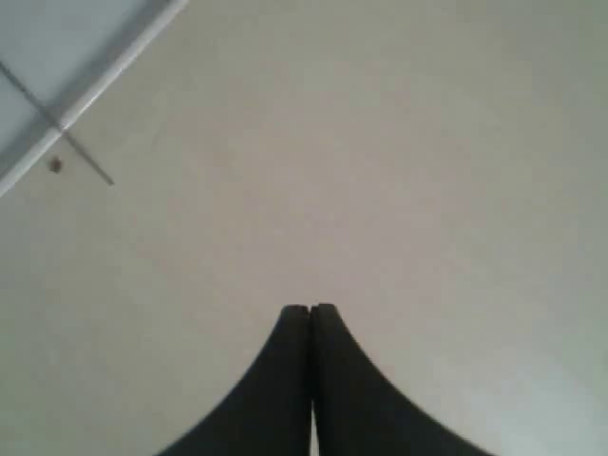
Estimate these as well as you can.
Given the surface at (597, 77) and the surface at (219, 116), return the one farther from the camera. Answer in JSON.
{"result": "surface at (597, 77)"}
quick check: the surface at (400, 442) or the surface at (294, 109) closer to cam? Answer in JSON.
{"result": "surface at (400, 442)"}
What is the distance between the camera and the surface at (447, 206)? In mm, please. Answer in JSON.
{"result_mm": 326}
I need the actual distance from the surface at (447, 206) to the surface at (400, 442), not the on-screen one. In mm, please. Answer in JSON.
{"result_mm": 280}
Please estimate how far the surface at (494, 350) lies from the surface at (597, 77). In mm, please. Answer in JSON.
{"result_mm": 213}
